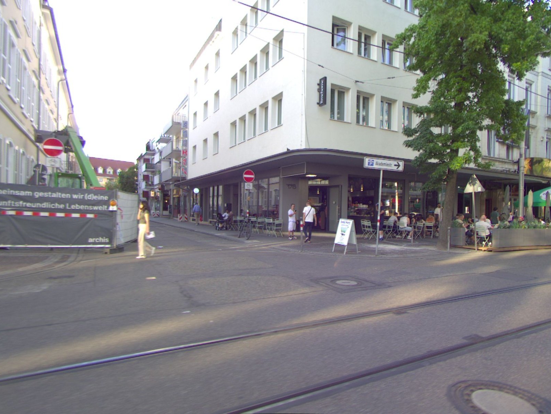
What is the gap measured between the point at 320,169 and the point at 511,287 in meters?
10.3

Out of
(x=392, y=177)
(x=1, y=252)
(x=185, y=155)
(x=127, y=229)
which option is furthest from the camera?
(x=185, y=155)

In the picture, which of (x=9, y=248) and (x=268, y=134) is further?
(x=268, y=134)

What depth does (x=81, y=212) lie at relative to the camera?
430 inches

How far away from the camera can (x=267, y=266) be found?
8.30 metres

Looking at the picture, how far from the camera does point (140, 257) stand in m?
9.92

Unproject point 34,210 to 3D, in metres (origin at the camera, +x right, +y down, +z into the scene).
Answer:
(-7.20, 0.11, 10.37)

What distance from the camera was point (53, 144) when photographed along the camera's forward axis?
11.4m

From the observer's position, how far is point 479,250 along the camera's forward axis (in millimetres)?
13030

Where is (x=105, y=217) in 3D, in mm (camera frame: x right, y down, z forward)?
(-5520, 327, 11230)

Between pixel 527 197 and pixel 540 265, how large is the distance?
29.3ft

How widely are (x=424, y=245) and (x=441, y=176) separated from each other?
3.37 meters

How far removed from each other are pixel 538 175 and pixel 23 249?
87.9 feet

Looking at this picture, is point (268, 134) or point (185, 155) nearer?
point (268, 134)

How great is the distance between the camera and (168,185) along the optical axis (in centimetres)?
4496

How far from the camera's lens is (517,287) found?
6.69 meters

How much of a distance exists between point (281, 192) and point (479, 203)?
46.3 ft

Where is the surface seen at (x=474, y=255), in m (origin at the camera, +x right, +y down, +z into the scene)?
(6.95, 1.62, 11.66)

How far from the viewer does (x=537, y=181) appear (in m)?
23.0

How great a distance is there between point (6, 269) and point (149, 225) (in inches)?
140

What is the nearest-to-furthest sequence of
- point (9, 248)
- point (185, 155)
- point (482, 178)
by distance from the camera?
point (9, 248) < point (482, 178) < point (185, 155)

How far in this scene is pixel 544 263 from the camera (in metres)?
9.73

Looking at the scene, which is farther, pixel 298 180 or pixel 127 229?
pixel 298 180
